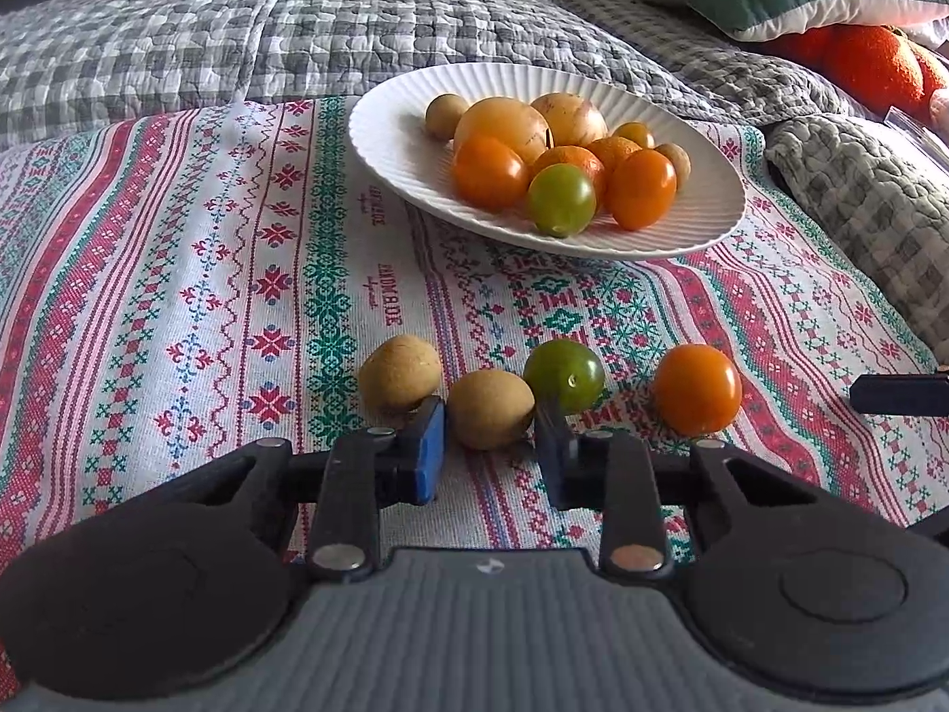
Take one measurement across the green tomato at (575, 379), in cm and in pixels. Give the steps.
True size ≈ 2.7 cm
Edges: (530, 356), (602, 394)
Apparent size = √((602 − 530)² + (394 − 356)²) = 81 px
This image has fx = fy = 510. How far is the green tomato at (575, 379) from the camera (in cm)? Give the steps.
Depth = focal length × true size / apparent size = 510 × 2.7 / 81 = 17.0 cm
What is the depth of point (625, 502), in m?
0.076
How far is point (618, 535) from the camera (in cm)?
6.7
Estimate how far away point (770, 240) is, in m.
0.279
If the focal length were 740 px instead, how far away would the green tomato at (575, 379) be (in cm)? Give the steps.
Depth = focal length × true size / apparent size = 740 × 2.7 / 81 = 24.7 cm
